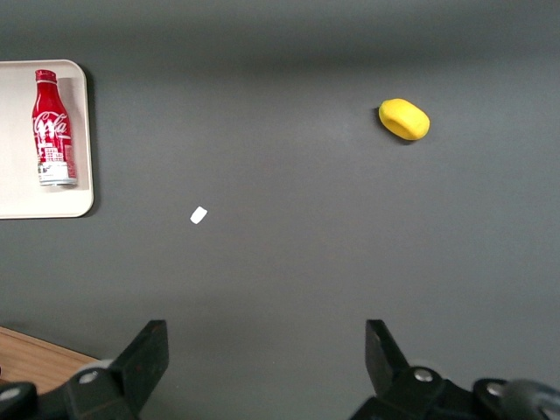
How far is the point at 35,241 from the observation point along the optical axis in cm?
59.5

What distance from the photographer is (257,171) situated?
578 millimetres

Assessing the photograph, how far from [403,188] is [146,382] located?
1.739 ft

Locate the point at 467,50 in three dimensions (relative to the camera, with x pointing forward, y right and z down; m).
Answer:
(0.560, 0.308, -0.269)

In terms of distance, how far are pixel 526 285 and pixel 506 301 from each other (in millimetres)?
44

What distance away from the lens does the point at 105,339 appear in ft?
1.973

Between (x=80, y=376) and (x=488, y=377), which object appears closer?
(x=80, y=376)

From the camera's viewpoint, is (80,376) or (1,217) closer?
(80,376)

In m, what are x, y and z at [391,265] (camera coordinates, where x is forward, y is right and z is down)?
(0.583, 0.186, 0.096)

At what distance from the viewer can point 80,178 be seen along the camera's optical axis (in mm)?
586

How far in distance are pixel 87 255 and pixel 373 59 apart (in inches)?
23.59

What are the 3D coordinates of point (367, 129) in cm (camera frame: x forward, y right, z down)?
(57.0, 14.2, -13.6)

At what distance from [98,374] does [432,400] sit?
0.308 ft

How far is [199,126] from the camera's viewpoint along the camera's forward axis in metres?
0.576

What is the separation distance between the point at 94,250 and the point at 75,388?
1.883 ft

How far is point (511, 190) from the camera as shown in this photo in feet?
1.874

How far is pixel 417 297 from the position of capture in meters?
0.585

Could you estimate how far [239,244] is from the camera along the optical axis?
586mm

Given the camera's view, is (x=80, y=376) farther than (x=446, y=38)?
No

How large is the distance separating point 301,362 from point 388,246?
0.256 m

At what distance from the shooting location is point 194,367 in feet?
1.971
